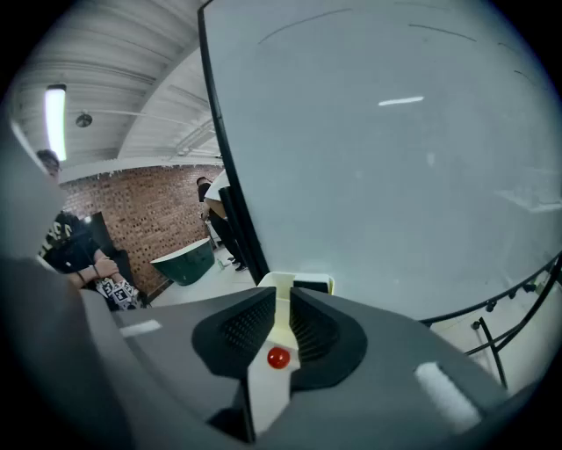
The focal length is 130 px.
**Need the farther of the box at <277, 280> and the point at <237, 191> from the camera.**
I'd go with the box at <277, 280>.

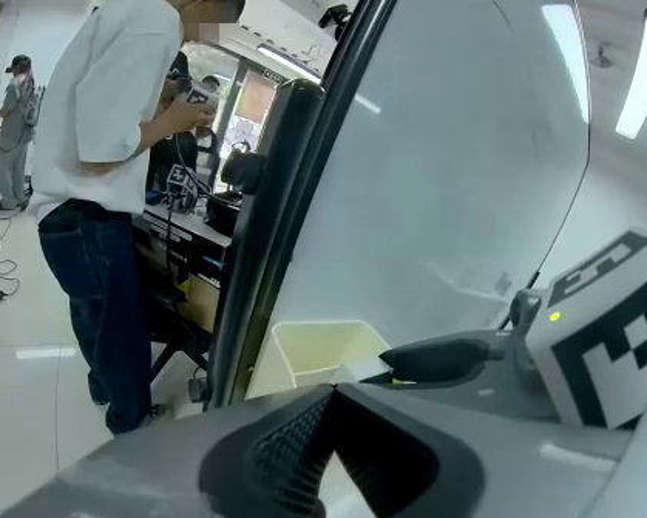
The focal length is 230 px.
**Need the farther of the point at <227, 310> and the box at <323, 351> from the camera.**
I'd go with the box at <323, 351>.

